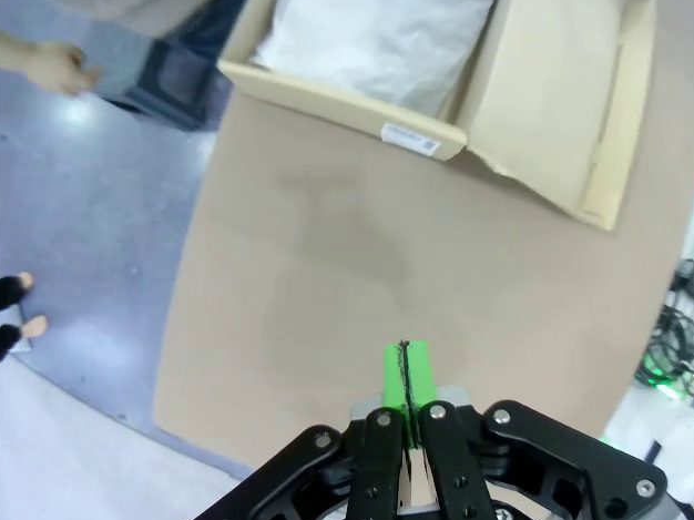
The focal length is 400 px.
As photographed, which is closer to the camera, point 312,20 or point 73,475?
point 312,20

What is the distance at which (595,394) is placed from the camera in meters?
0.445

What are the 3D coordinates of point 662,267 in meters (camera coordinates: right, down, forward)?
(0.417, 0.008, 0.416)

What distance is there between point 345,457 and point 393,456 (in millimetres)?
15

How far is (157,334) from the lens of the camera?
142.9 centimetres

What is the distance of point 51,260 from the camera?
143.0cm

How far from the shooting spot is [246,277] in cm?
44.0

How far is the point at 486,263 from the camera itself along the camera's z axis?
0.426 meters

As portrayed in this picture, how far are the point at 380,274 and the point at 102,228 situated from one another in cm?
138.8

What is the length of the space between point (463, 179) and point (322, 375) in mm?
272

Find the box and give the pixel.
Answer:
[358, 105]

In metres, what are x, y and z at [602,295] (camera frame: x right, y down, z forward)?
(0.315, 0.042, 0.426)

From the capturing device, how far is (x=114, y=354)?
1.464 metres

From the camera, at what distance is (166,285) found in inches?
54.93

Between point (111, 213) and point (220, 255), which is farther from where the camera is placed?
point (111, 213)

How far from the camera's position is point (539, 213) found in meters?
0.415

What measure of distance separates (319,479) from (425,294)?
352 mm

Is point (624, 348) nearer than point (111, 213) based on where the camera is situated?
Yes
